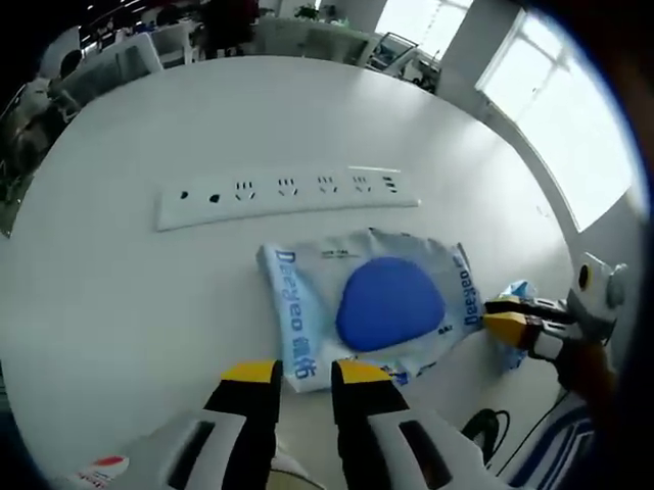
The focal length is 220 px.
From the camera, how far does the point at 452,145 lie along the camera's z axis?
31.3 cm

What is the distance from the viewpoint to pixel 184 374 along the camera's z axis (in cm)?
12.9

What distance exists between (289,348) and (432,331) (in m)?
0.12

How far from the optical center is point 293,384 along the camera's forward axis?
0.409ft

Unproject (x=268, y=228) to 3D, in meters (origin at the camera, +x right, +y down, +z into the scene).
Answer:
(-0.041, -0.027, 0.185)

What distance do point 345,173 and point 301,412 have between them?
0.23 meters

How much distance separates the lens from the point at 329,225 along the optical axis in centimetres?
19.6

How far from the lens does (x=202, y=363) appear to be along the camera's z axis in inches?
5.33

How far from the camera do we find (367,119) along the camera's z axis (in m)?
0.28

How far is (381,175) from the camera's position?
0.23m

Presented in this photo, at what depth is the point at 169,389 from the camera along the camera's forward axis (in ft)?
0.40

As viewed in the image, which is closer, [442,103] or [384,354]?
[384,354]

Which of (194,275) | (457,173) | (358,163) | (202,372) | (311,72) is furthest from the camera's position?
(311,72)

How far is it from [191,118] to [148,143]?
7.2 centimetres

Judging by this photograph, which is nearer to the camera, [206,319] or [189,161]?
[206,319]

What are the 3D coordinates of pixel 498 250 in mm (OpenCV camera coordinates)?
(266, -13, 234)

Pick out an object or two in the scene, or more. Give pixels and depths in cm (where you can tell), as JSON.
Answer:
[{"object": "white round table", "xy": [112, 296]}, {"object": "pale blue wipes pack", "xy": [373, 306], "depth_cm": 15.4}, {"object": "white power strip", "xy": [286, 191], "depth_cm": 20.1}, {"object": "black cable", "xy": [492, 424]}]

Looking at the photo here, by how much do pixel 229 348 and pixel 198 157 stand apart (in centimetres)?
20.4
